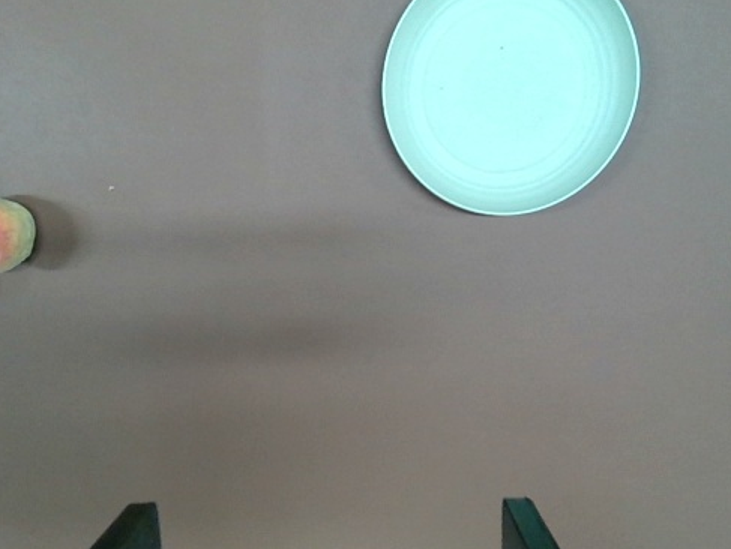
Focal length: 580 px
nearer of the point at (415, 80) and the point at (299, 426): point at (415, 80)
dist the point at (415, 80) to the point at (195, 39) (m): 0.206
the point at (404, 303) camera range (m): 0.589
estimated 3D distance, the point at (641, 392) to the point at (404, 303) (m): 0.266
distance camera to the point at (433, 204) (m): 0.566
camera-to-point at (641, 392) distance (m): 0.597
